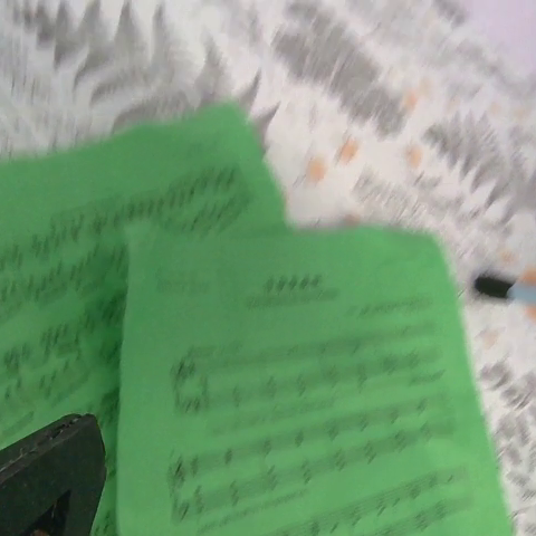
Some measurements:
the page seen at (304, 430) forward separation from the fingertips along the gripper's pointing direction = 12.1 cm.
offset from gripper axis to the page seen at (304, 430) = Left by 1.2 cm, down by 11.3 cm.
